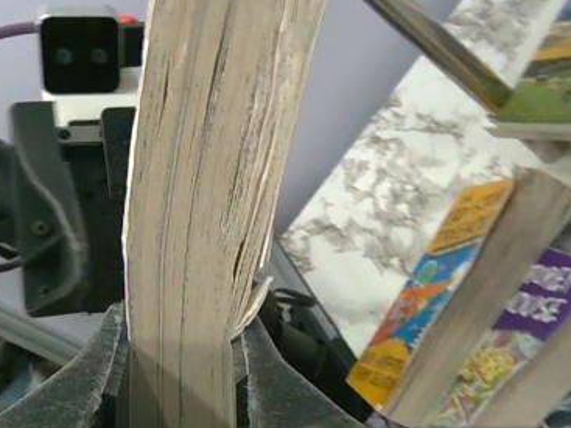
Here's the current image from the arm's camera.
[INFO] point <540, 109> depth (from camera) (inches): 18
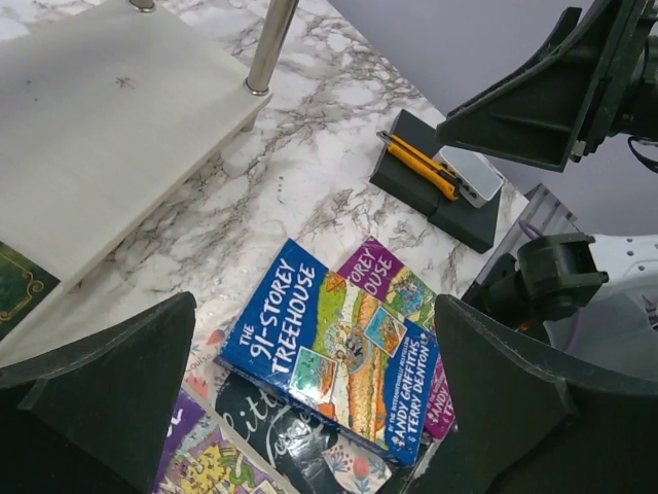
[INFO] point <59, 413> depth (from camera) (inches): 3
